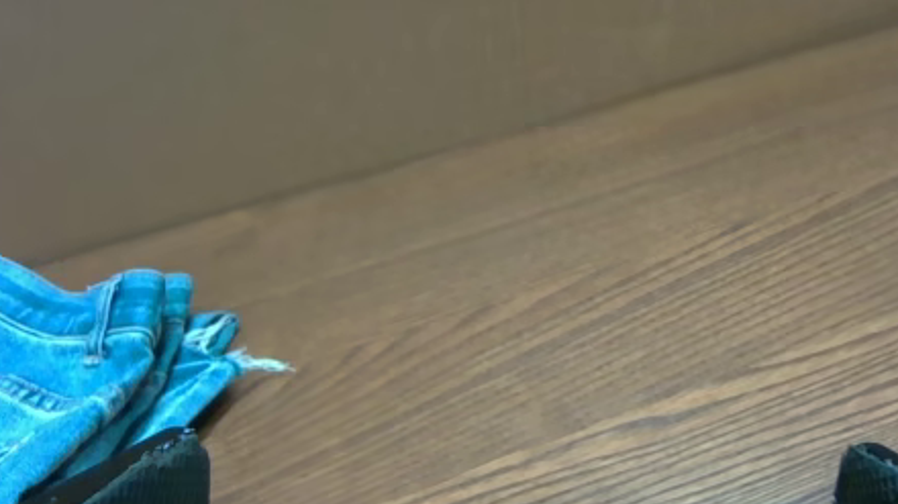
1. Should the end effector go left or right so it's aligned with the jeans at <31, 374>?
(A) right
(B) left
B
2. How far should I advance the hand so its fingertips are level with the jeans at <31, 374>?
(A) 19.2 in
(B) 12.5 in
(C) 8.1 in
C
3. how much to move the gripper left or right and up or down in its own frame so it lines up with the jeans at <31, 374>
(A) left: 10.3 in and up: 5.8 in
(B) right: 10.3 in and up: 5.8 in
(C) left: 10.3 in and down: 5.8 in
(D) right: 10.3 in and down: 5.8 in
C
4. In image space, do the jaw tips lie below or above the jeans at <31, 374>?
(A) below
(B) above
A
